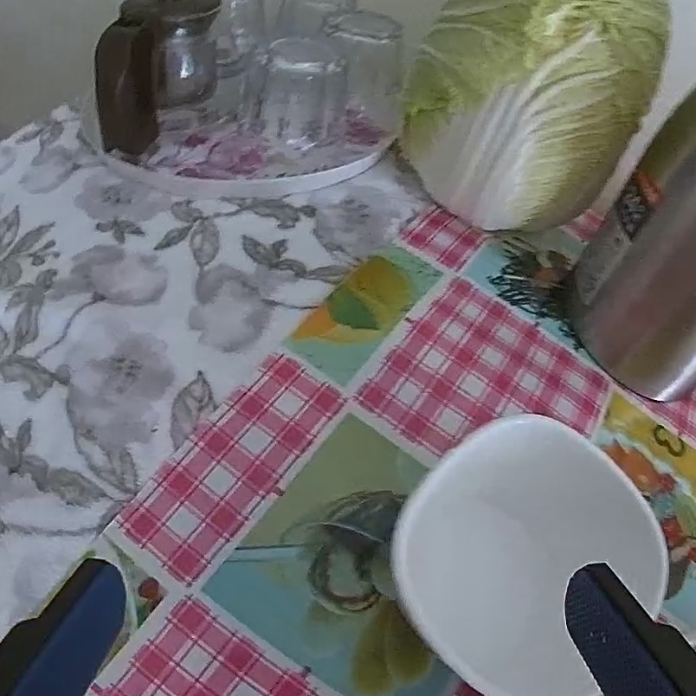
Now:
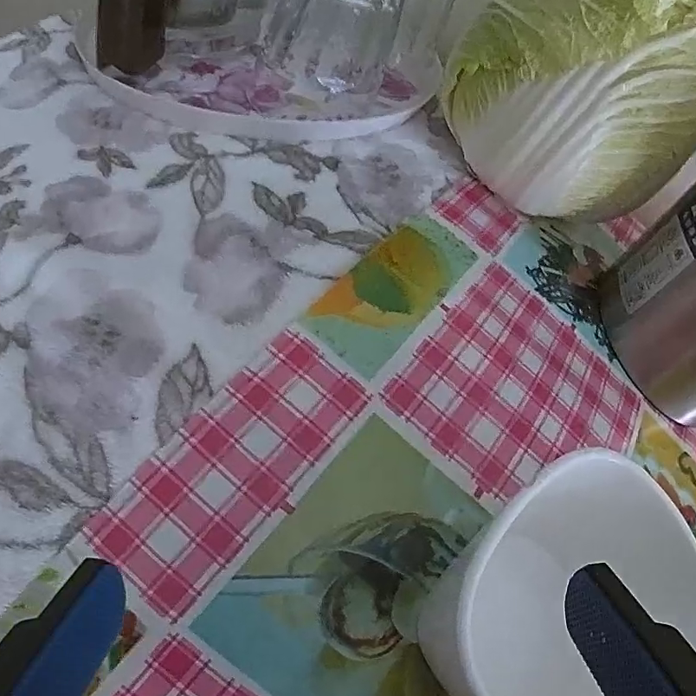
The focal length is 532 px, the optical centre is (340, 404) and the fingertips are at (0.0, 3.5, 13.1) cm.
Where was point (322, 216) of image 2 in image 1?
[301, 257]
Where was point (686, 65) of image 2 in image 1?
[588, 70]
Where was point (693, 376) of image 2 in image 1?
[659, 353]
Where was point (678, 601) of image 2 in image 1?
[633, 557]
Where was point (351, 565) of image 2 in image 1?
[334, 535]
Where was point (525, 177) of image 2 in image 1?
[472, 198]
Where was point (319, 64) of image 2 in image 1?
[288, 126]
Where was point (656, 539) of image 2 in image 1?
[597, 495]
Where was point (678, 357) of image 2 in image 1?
[639, 338]
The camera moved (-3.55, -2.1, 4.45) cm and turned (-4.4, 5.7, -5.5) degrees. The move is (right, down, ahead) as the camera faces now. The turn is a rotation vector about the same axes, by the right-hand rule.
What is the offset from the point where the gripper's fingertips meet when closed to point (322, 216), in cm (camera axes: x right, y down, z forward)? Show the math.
Same point in image 1: (301, 257)
Lens distortion: small
Without the rotation = (301, 257) rotated by (4.4, -5.7, 5.5) degrees = (263, 204)
Shift in x = 263 − 322 = -59 px
Pixels from centre = 263 − 340 = -77 px
Depth = (focal length × move right − pixels from centre × move ahead) ÷ shift = (532 × (-3.55) − (-77) × 4.45) ÷ (-59) = (-1888.6 − (-342.65)) ÷ (-59) = -1545.95 ÷ (-59) = 26.2 cm
Right of the camera ≈ -0.9 cm
Down from the camera ≈ -9.7 cm
From the fingertips = (right, down, depth) − fingertips = (-0.9, -9.7, 26.2) − (0.0, 3.5, 13.1) = (-0.9, -13.2, 13.1) cm
Would the fingertips close on that exact spot? no
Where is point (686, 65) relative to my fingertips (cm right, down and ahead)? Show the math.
Same point in image 1: (588, 70)
Lens distortion: too large to triangulate
Depth by eye ≈ 16.6 cm
Right of the camera ≈ 15.8 cm
Down from the camera ≈ -15.5 cm
From the fingertips = (right, down, depth) − fingertips = (15.8, -15.5, 16.6) − (0.0, 3.5, 13.1) = (15.8, -19.0, 3.5) cm
Would the fingertips close on that exact spot? no
